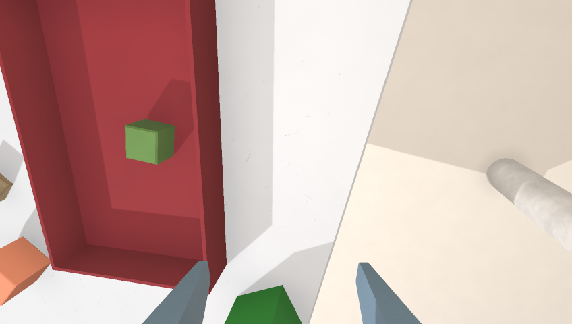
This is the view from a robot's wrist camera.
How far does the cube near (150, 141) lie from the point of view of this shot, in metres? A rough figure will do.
roughly 0.26 metres

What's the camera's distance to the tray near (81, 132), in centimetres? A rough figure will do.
roughly 31 centimetres

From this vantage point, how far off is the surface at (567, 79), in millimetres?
roughly 772 millimetres

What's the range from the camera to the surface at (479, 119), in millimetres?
roughly 836 millimetres

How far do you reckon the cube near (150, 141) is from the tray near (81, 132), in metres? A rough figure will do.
roughly 0.10 metres

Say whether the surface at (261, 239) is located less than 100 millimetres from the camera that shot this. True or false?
false

